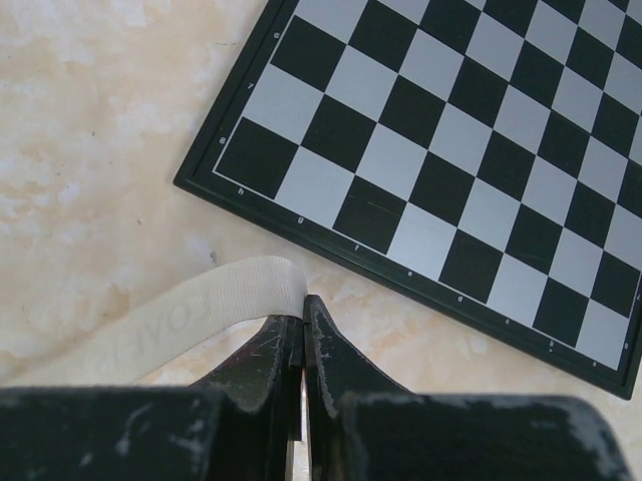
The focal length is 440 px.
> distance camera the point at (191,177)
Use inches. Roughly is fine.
9 in
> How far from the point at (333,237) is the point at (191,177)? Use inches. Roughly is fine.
3 in
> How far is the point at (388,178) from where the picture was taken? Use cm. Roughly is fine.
26 cm
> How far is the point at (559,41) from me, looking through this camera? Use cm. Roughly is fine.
30 cm
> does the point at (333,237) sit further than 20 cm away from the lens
yes
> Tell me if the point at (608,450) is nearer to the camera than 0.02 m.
no
